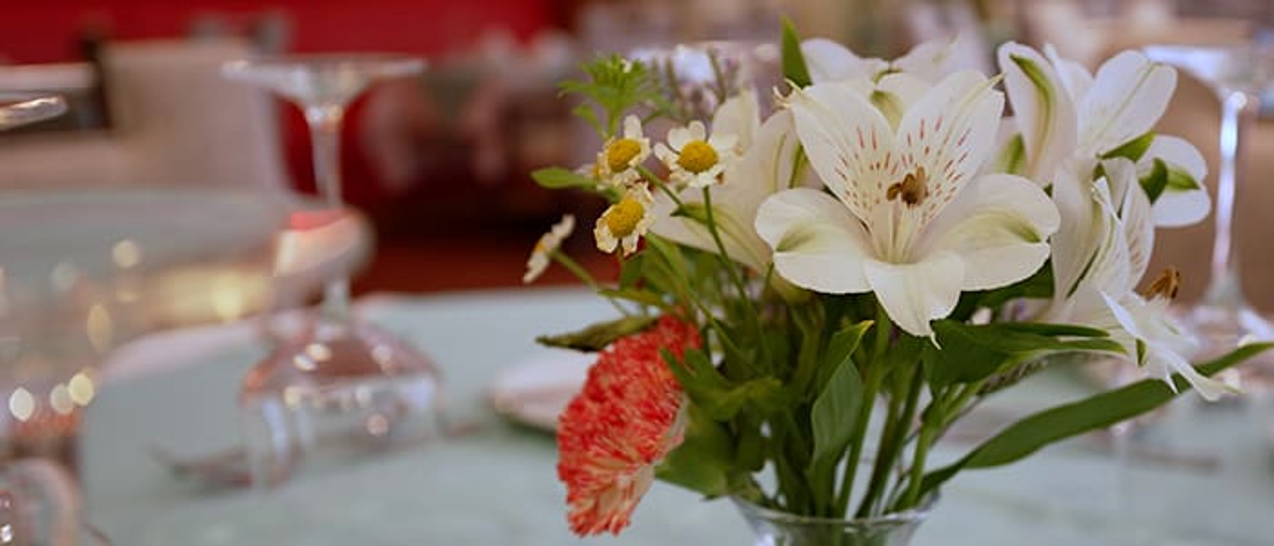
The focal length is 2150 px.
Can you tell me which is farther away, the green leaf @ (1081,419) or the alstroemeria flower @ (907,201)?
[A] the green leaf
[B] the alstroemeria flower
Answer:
[A] the green leaf
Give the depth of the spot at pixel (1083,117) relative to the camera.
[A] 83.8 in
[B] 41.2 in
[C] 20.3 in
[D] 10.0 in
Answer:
[C] 20.3 in
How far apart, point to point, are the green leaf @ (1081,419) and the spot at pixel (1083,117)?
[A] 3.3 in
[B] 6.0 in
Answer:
[A] 3.3 in
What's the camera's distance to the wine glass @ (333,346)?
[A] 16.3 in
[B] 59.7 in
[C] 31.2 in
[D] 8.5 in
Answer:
[C] 31.2 in
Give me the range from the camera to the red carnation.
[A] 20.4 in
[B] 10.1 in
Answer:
[A] 20.4 in
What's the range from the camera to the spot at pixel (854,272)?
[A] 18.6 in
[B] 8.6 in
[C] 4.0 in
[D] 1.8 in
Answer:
[A] 18.6 in
